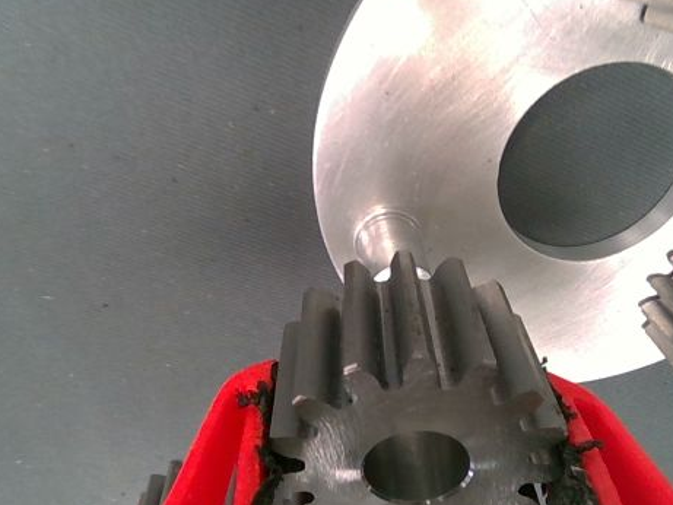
The photo places pixel <114, 85> at a depth of 12.7 cm.
Measured from the camera, pixel <583, 240> is 15.4 cm away.
Comparing how far the bare pin located at <378, 232> and the smaller gear located at <412, 423> are from the camera, the nearer is the smaller gear.
Seen from the camera, pixel <567, 504> lies at a depth of 7.5 cm.
The camera is separated from pixel <262, 200> by 14.3 cm.
The photo places pixel <628, 12> at a depth of 11.7 cm.
